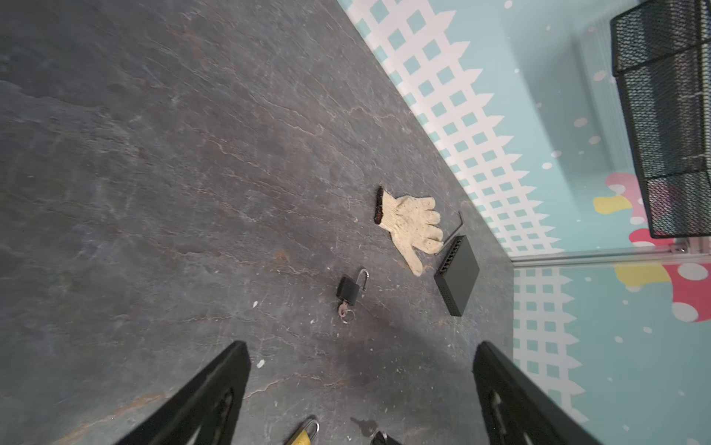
1. From the camera's view, which side of the beige work glove, right or left, is nearer to the gripper?
left
2. If detections are sorted by top-left-origin y in descending order, which comes first, the padlock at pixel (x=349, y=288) or the beige work glove?
the padlock
